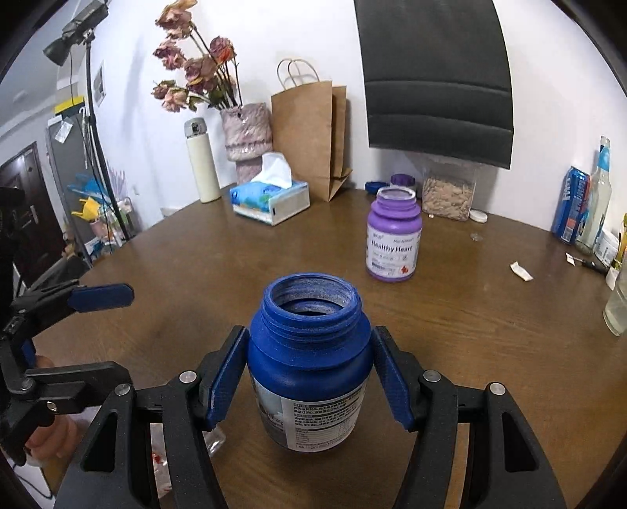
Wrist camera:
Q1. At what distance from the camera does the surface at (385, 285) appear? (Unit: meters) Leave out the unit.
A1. 0.27

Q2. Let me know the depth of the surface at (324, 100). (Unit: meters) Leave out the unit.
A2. 0.40

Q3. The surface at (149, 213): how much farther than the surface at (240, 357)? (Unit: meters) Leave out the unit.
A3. 1.23

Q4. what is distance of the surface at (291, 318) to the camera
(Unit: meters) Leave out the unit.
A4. 0.08

